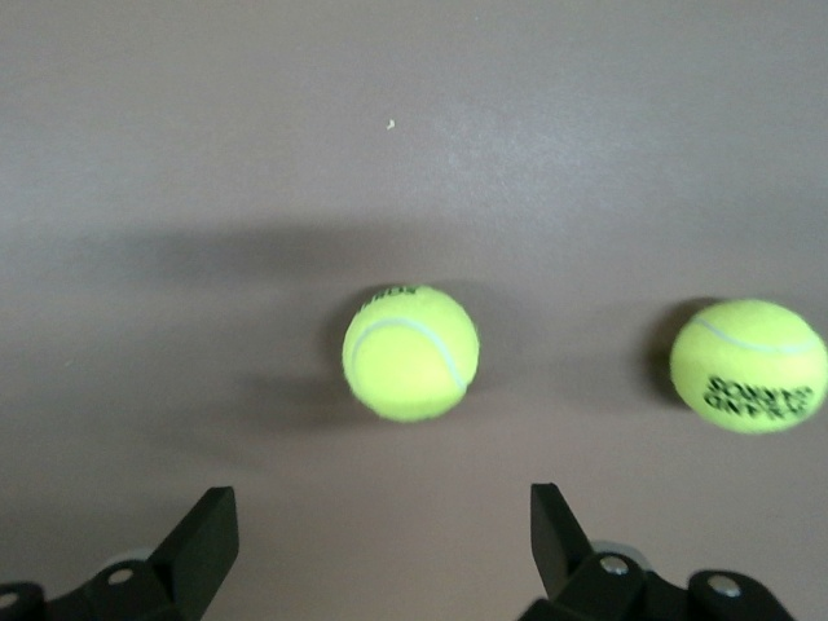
Operator question: how far should I jog the arm left/right and up/down to center on the ball near (412, 346)?
It needs 0.4 in to the right and 1.5 in up.
In the direction the gripper is pointing, how far off is the ball near (412, 346)?
Approximately 2.6 in.
